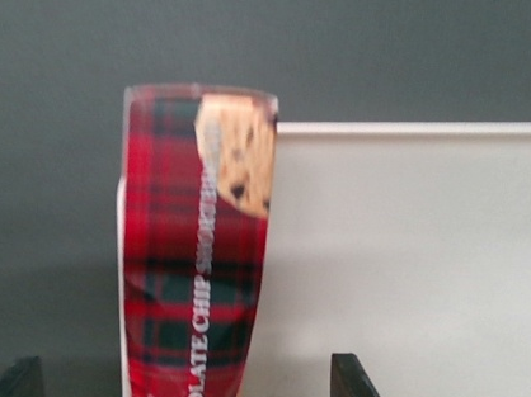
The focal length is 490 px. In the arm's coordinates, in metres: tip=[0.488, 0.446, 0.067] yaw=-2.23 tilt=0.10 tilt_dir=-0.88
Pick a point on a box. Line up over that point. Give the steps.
Box: at (196, 270)
Where the gripper would land: (182, 356)
Offset right in the picture: about 0.006 m
Offset up in the picture: about 0.038 m
Picture right, in the arm's axes = (cos(yaw), sin(yaw)) = (cos(-2.23), sin(-2.23)) = (-0.612, -0.790)
Picture up, in the arm's axes = (-sin(yaw), cos(yaw)) = (0.790, -0.612)
Move = offset right * picture right + offset up * picture up = 0.006 * (-0.612, -0.790) + 0.038 * (0.790, -0.612) = (0.026, -0.028) m
Goal = tip + move = (0.488, 0.446) + (0.026, -0.028) = (0.514, 0.418) m
Length of the move = sqrt(0.026^2 + (-0.028)^2) = 0.038 m
Lined up to begin with (within 0.02 m)? 0.038 >= 0.02, so no
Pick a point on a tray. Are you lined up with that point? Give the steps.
Tray: at (446, 270)
Where the gripper would land: (182, 356)
Offset right in the picture: about 0.104 m
Offset up in the picture: about 0.020 m
Picture right, in the arm's axes = (cos(yaw), sin(yaw)) = (cos(-2.23), sin(-2.23)) = (-0.612, -0.790)
Picture up, in the arm's axes = (-sin(yaw), cos(yaw)) = (0.790, -0.612)
Move = offset right * picture right + offset up * picture up = 0.104 * (-0.612, -0.790) + 0.020 * (0.790, -0.612) = (-0.048, -0.094) m
Goal = tip + move = (0.488, 0.446) + (-0.048, -0.094) = (0.440, 0.352) m
Length of the move = sqrt((-0.048)^2 + (-0.094)^2) = 0.106 m
Lined up (within 0.02 m)? 0.106 >= 0.02, so no
